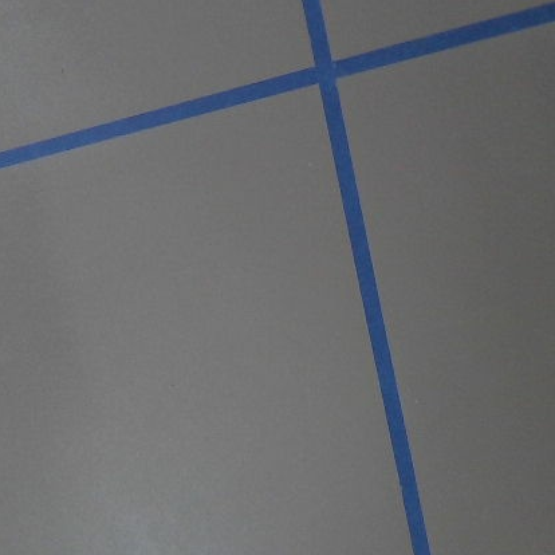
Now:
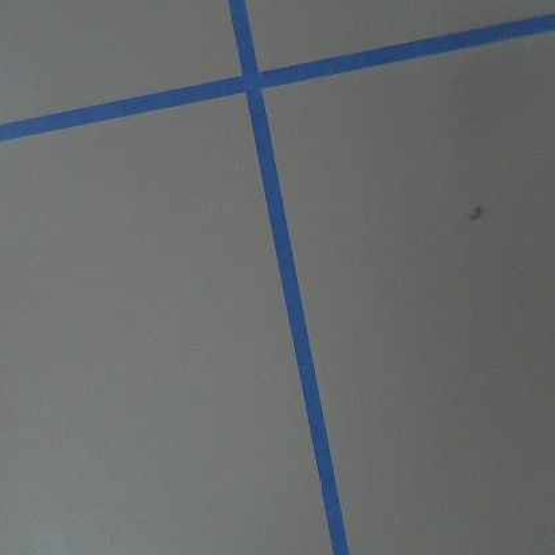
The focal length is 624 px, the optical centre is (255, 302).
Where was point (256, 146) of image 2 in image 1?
[330, 140]
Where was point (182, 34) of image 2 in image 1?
[252, 27]
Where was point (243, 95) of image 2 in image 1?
[316, 87]
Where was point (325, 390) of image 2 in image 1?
[405, 393]
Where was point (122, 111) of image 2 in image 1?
[194, 111]
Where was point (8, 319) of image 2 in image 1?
[92, 319]
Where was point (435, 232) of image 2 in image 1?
[526, 225]
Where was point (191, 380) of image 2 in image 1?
[266, 379]
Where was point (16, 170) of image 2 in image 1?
[95, 175]
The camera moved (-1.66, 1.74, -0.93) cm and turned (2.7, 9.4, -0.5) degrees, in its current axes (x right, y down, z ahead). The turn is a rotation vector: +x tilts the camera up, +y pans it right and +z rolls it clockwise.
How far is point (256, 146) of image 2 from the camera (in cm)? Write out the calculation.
Same point in image 1: (330, 140)
Lens distortion: small
Corrected for the turn = (330, 140) rotated by (-2.7, -9.4, 0.5) degrees = (228, 172)
Shift in x = 228 - 256 = -28 px
Pixels from centre = 228 - 255 = -27 px
Depth = (focal length * move right - pixels from centre * move ahead) / shift = (624 * (-1.66) - (-27) * (-0.93)) / (-28) = (-1035.84 - 25.11) / (-28) = -1060.95 / (-28) = 37.9 cm
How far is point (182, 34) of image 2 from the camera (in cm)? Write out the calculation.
Same point in image 1: (252, 27)
Lens distortion: small
Corrected for the turn = (252, 27) rotated by (-2.7, -9.4, 0.5) degrees = (152, 57)
Shift in x = 152 - 182 = -30 px
Pixels from centre = 152 - 255 = -103 px
Depth = (focal length * move right - pixels from centre * move ahead) / shift = (624 * (-1.66) - (-103) * (-0.93)) / (-30) = (-1035.84 - 95.79) / (-30) = -1131.63 / (-30) = 37.7 cm
